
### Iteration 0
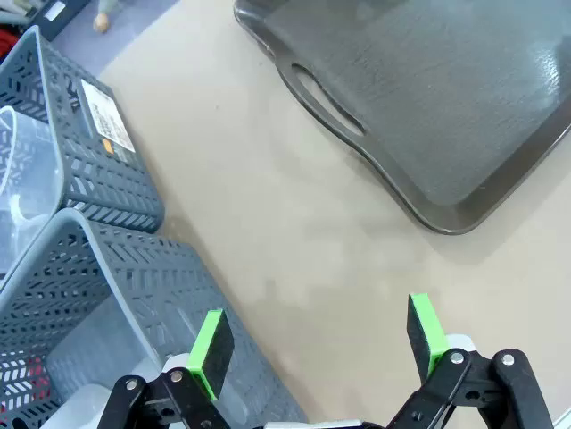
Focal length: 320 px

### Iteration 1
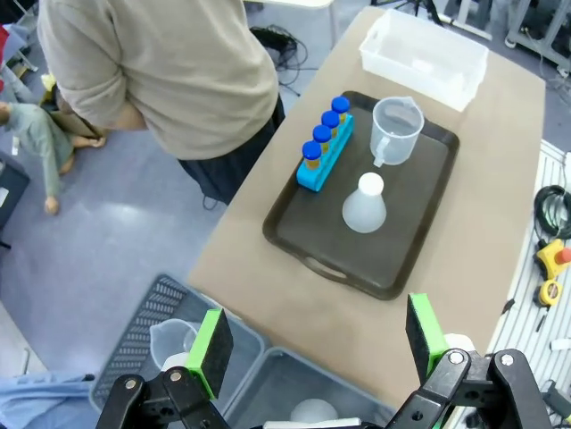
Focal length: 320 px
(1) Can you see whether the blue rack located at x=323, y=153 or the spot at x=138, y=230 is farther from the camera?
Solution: spot at x=138, y=230
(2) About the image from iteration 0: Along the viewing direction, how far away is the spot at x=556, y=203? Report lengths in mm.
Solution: 204
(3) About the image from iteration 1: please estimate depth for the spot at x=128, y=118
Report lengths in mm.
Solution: 577
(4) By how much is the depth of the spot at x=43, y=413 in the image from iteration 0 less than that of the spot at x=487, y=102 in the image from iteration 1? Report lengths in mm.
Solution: 416
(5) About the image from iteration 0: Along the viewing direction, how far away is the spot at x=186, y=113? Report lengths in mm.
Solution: 286
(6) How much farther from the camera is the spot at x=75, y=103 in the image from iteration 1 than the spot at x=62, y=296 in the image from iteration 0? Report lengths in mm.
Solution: 229
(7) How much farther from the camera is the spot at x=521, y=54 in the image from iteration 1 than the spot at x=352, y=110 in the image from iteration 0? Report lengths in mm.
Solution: 1480
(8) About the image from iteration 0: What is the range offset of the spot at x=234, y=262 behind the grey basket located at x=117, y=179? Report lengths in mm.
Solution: 39
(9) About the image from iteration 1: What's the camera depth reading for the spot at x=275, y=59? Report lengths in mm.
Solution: 1964
